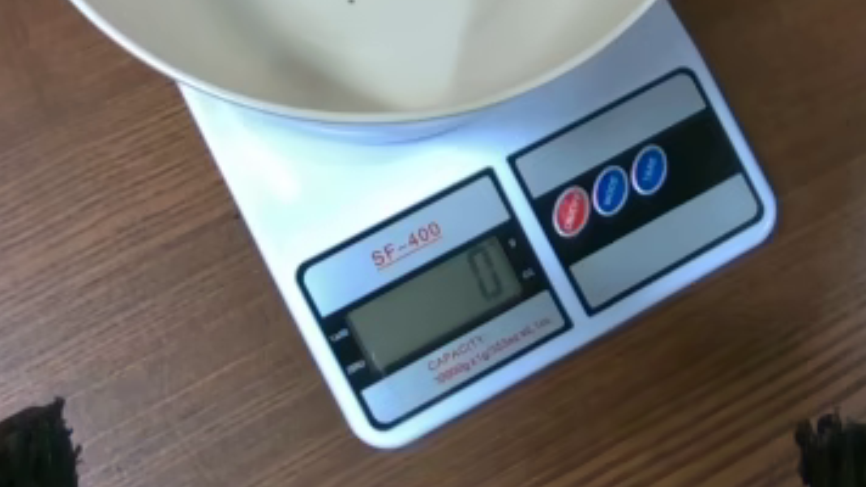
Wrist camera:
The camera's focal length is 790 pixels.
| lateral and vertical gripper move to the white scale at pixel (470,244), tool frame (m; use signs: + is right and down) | 0.004, 0.053 |
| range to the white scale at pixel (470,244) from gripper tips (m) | 0.148 |
